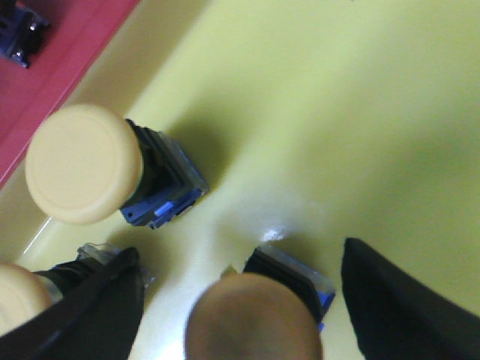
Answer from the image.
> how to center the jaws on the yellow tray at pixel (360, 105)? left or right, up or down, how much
5.4 centimetres to the right, 3.9 centimetres up
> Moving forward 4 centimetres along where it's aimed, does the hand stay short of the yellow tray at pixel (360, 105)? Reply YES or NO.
YES
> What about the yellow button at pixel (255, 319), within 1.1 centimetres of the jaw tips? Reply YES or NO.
NO
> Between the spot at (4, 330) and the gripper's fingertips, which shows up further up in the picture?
the gripper's fingertips
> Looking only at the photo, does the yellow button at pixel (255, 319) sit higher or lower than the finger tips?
lower
